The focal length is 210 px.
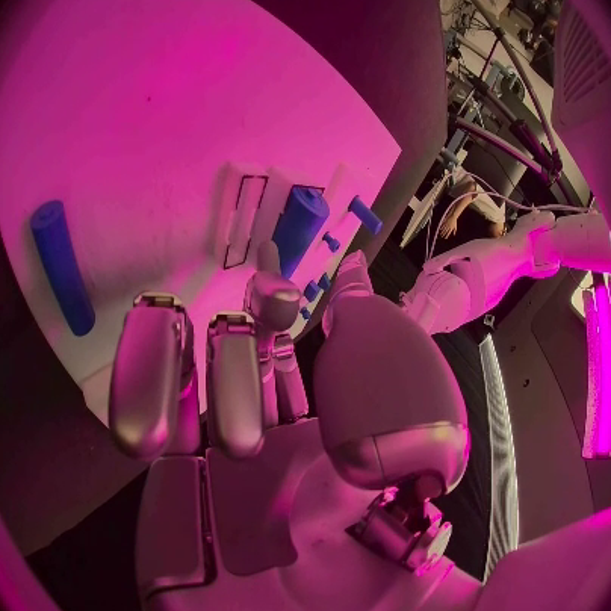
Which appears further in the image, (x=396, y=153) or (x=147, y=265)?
(x=396, y=153)

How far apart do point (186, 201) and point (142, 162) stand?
0.03 metres

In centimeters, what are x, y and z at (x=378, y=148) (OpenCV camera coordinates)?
(8.6, -14.9, 20.4)

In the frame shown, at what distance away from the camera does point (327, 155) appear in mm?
148

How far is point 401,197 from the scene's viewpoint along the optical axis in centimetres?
44.3

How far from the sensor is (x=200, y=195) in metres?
0.09

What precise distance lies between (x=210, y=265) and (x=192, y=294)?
2.2 centimetres

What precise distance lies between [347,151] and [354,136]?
14 mm

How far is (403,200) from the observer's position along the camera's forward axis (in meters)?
0.47

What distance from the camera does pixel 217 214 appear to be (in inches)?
4.29

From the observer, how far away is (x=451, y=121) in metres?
0.41

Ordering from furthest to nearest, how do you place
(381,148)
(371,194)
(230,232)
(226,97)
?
(371,194) > (381,148) > (230,232) > (226,97)

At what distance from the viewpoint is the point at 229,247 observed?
121mm

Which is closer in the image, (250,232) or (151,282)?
(151,282)

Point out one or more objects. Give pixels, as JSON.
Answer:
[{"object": "longer blue rod", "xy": [62, 262]}]

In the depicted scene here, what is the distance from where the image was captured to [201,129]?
7.2 cm

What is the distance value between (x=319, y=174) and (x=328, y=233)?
0.253ft

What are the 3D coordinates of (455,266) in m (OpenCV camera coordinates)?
(0.266, -0.054, 0.300)
